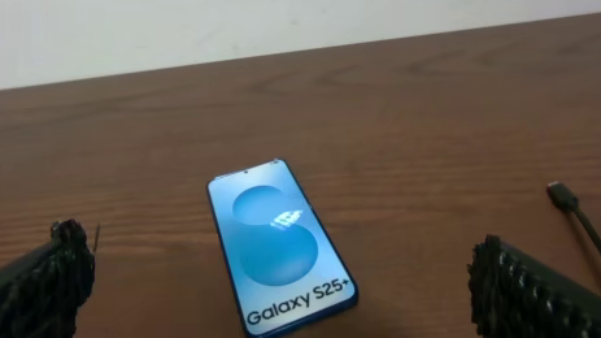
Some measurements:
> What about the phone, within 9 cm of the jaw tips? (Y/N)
N
